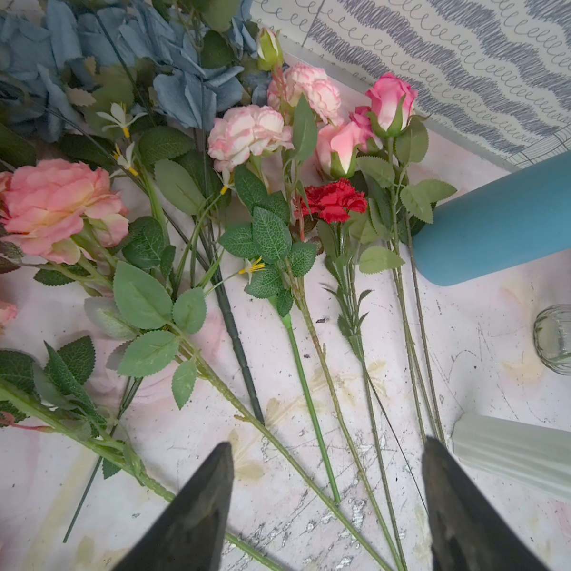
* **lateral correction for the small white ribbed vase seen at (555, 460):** Right.
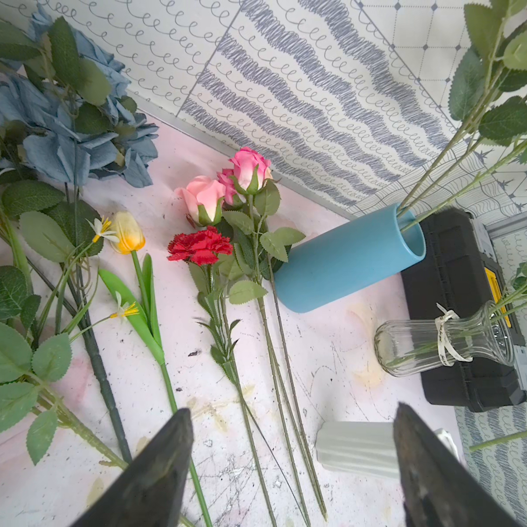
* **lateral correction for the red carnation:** Left.
